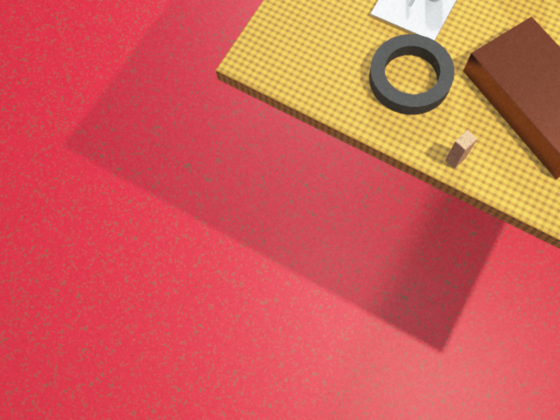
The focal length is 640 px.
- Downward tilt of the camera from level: 71 deg
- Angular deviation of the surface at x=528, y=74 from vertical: 90 deg
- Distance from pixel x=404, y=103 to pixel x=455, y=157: 10.1 cm
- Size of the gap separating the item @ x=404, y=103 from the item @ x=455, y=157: 6.7 cm
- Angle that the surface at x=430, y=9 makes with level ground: 0 deg
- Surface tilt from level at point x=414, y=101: 0 deg
